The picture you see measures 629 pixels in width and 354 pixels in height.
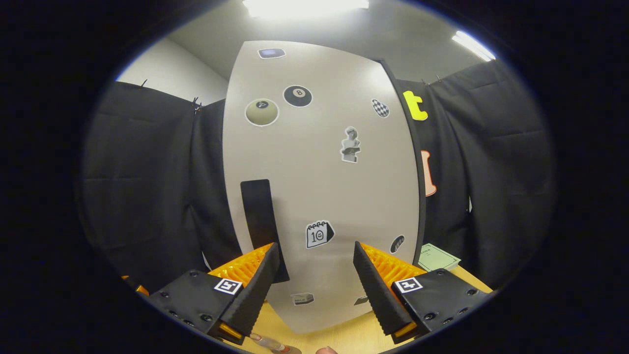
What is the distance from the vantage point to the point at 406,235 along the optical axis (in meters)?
0.271

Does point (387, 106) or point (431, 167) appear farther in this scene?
point (431, 167)

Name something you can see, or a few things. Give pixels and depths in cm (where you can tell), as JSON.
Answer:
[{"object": "black handle", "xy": [258, 216]}, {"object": "clear bottle", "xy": [268, 343]}, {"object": "green booklet", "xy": [438, 256], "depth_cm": 44.1}]

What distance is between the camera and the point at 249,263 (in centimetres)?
10.3

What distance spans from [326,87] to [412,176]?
0.249m

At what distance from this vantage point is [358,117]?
0.230m

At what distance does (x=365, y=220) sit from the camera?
232mm

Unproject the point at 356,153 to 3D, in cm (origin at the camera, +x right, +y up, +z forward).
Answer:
(6.2, 4.7, 22.6)

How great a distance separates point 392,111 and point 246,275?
14.18 inches

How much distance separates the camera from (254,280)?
0.262 ft

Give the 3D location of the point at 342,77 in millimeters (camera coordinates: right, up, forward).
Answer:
(50, 214, 227)

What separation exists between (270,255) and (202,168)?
30.18 inches

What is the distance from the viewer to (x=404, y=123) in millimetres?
276

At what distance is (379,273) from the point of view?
0.089 meters

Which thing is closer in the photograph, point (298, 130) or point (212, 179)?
point (298, 130)

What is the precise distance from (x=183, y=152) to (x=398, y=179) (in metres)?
1.042

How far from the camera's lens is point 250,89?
16.9 cm

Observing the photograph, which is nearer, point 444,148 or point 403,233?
point 403,233
